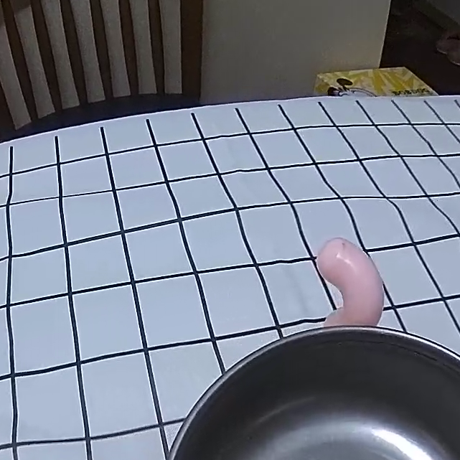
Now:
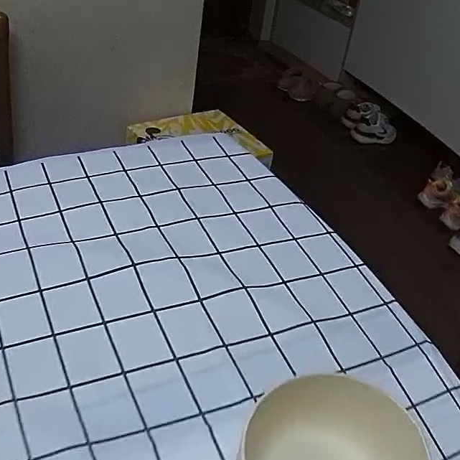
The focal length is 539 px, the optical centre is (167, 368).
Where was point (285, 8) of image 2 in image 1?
out of view
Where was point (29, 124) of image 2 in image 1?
[216, 63]
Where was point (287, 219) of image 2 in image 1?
out of view
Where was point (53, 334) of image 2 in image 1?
[395, 307]
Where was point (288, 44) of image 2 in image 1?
[444, 6]
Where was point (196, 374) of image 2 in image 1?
out of view
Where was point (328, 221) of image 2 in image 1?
out of view
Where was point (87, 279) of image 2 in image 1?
[416, 245]
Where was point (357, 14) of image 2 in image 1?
out of view
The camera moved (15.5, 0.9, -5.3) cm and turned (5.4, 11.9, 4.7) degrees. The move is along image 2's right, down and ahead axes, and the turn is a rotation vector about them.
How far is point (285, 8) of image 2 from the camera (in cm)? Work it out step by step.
In image 1: out of view, so can't triangulate
Depth ~ 239.2 cm
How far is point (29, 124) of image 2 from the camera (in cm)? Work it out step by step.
In image 1: (216, 63)
Lens distortion: too large to triangulate
Depth ~ 111.8 cm
